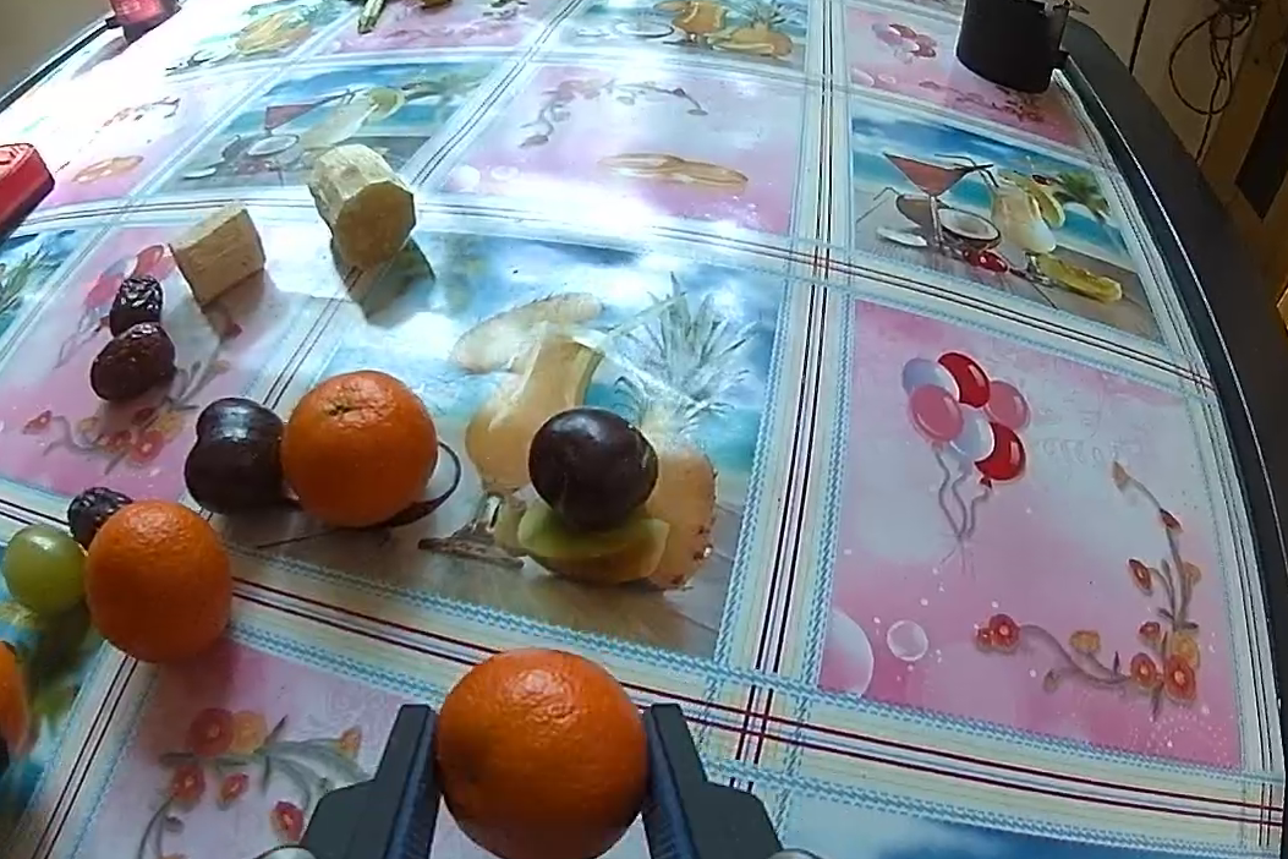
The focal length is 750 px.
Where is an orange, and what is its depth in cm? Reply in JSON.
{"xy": [540, 742], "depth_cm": 10.0}
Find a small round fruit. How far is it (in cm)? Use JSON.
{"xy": [593, 466], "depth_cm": 15.8}
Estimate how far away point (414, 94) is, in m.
0.305
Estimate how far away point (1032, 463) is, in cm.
17.1
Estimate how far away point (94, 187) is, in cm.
30.7
